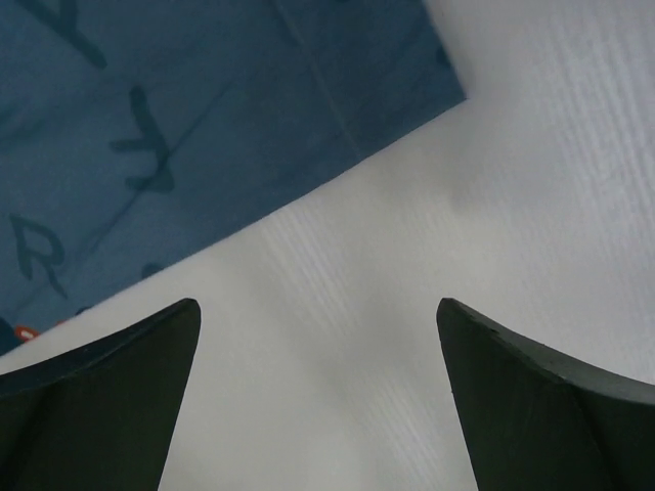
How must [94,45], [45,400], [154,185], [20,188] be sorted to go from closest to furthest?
1. [45,400]
2. [94,45]
3. [154,185]
4. [20,188]

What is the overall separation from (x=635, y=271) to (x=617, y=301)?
0.02 meters

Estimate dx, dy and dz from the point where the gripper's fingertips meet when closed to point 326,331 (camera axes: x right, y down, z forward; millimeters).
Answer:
(3, 29, 89)

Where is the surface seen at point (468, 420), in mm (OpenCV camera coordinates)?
(43, 52, 120)

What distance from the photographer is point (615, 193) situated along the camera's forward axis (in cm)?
15.9

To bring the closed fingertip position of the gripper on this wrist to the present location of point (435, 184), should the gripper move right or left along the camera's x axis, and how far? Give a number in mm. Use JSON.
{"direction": "right", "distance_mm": 52}

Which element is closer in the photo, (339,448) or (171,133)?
(171,133)

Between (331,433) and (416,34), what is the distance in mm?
250

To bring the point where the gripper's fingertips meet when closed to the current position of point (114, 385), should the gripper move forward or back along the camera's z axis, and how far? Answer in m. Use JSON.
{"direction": "back", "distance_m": 0.061}

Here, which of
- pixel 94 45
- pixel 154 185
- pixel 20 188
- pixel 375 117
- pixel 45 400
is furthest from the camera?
pixel 20 188

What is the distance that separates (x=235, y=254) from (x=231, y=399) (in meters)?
0.13

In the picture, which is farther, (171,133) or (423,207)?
(171,133)

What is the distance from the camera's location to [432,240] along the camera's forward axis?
0.627 feet

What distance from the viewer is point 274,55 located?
0.564 ft

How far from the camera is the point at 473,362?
0.382ft

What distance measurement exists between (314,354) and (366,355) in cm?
3.4

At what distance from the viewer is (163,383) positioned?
0.12 meters

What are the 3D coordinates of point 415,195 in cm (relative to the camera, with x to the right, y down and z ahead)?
(4.0, -2.4, 18.3)

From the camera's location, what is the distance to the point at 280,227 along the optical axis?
21.3 cm

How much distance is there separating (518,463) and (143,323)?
0.10 meters

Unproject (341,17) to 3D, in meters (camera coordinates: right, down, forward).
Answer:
(0.005, -0.092, 0.157)

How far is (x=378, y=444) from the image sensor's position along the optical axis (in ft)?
0.90

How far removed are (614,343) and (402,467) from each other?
0.534 feet

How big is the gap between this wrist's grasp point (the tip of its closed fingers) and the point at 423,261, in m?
0.07

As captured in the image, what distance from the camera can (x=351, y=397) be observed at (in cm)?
25.8

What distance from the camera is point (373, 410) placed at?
25.9cm

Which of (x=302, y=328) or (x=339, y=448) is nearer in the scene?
(x=302, y=328)
